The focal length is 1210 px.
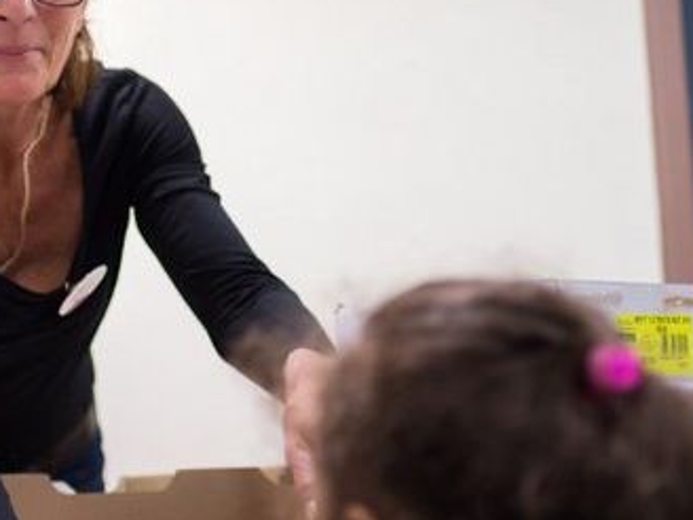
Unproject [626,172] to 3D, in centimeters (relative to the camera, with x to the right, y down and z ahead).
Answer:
(54, -17, 244)

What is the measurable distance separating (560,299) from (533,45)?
6.08 ft

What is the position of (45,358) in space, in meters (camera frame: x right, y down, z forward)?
(-0.36, 0.12, 1.41)

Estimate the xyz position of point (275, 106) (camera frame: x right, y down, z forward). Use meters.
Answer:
(-0.13, -0.29, 2.29)

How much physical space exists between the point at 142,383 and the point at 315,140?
0.56 metres

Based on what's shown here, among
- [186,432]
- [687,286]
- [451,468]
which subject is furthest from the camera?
[186,432]

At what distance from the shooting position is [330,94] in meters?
2.33

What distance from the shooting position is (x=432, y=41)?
239cm

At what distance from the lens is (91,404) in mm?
1617

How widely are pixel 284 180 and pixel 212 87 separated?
220 mm

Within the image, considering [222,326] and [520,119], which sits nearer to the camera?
[222,326]

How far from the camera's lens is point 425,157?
236 cm

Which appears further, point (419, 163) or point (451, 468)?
point (419, 163)

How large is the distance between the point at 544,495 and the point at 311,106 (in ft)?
5.87

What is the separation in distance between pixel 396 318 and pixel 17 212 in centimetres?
82

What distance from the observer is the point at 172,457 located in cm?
221

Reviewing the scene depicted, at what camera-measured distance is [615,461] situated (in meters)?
0.59

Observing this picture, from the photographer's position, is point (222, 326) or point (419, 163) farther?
point (419, 163)

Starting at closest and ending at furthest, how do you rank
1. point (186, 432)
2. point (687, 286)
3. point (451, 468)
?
point (451, 468)
point (687, 286)
point (186, 432)

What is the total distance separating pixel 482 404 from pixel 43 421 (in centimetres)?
101

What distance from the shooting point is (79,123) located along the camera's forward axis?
1.38 metres

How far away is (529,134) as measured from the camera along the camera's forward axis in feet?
7.92

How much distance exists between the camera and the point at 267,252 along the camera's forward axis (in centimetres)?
227
